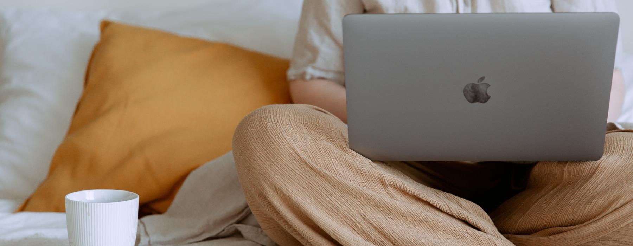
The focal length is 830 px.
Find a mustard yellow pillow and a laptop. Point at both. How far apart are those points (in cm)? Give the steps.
Mustard yellow pillow: at (155, 114), depth ≈ 125.3 cm
Laptop: at (479, 85), depth ≈ 89.0 cm
Offset across the image ≈ 41.8 cm
Depth offset = 125.3 - 89.0 = 36.3 cm
Straight-line distance = √(offset across the image² + depth offset²) = √(41.8² + 36.3²) = 55.4 cm
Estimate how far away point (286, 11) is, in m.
1.575
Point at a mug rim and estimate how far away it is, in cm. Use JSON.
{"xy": [127, 200], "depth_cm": 94.2}
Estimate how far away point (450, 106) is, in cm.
89.8
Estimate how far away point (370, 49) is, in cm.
89.6
